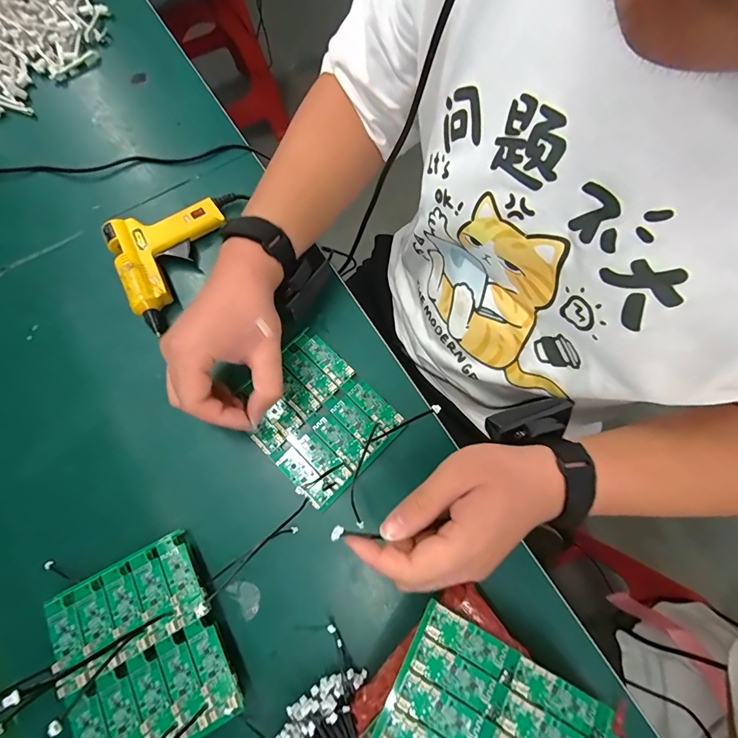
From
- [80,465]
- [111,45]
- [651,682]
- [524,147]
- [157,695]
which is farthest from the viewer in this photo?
[111,45]

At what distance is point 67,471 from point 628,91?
0.515 metres

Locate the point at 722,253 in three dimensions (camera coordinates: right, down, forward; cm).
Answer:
(17.5, -5.7, 18.7)

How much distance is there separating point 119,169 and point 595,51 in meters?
0.512

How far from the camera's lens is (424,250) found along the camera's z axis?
40.1cm

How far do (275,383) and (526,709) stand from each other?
0.996ft

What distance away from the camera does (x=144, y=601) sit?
1.036ft

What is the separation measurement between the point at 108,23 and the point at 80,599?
0.730 m

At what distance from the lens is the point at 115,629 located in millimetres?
308

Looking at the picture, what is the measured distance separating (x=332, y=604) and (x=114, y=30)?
79.0 centimetres

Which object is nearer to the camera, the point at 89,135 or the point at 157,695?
the point at 157,695

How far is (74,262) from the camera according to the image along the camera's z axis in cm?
44.3

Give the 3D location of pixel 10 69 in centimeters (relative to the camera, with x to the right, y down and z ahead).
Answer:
(-47.1, -39.4, 49.9)

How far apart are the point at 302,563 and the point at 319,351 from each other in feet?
0.669

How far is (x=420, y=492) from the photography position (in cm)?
26.9

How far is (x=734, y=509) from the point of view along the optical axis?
0.298 metres

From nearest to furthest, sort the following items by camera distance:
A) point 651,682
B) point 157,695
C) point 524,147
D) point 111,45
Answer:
1. point 524,147
2. point 157,695
3. point 651,682
4. point 111,45

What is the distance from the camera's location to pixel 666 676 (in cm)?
44.8

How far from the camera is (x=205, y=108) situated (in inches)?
19.24

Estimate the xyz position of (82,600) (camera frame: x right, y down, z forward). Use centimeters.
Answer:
(-23.9, 19.3, 31.7)

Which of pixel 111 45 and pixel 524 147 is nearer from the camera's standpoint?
pixel 524 147

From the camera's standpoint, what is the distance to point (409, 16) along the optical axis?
269mm
